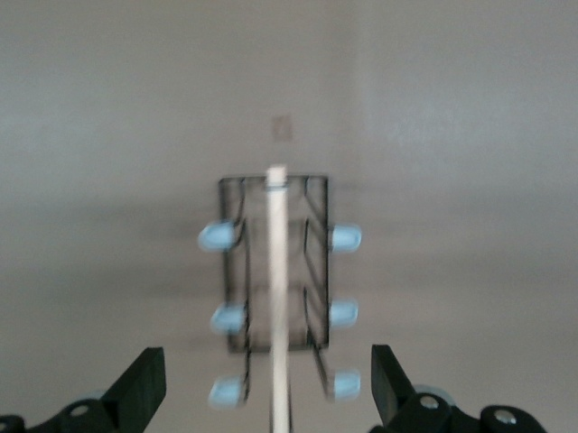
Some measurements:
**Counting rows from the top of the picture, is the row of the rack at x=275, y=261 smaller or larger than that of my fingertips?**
smaller

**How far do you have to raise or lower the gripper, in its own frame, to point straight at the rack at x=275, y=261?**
0.8 in up

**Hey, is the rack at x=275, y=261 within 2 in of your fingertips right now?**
no

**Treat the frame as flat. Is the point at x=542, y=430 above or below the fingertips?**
below

